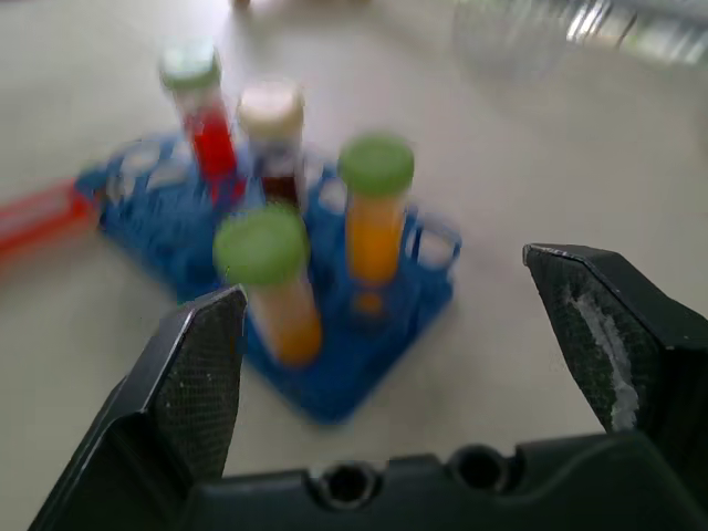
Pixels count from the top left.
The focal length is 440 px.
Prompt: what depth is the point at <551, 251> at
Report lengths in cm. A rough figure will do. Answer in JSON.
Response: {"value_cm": 9}

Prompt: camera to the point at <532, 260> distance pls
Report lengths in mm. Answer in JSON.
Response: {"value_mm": 102}

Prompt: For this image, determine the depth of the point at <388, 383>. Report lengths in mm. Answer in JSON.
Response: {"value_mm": 226}

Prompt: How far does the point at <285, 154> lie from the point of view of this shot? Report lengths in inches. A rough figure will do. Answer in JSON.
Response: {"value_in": 9}

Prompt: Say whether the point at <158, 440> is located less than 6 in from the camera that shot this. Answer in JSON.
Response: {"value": true}

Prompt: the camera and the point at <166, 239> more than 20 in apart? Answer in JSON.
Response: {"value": false}

